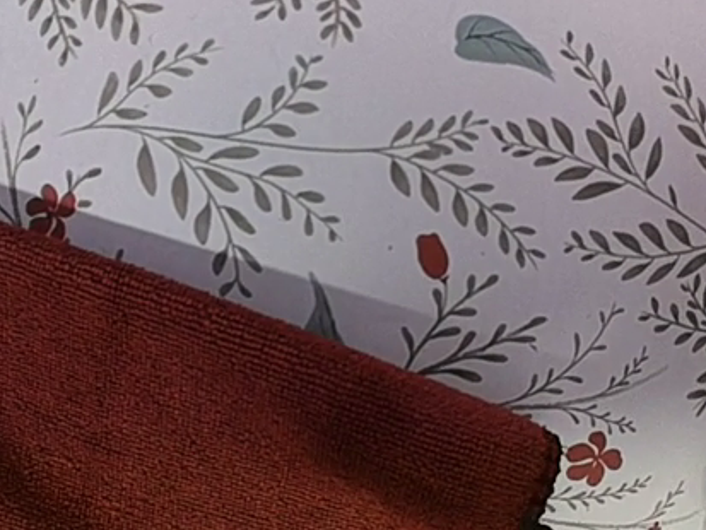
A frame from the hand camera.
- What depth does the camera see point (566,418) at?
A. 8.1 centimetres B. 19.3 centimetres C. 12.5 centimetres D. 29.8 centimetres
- C
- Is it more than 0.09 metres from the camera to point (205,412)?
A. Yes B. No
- A
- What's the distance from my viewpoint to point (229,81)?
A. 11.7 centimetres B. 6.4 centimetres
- A
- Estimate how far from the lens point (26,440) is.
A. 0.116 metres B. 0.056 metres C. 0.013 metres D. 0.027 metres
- A
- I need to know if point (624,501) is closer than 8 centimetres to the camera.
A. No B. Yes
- A
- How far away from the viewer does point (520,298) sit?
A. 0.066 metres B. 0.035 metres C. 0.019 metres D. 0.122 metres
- D
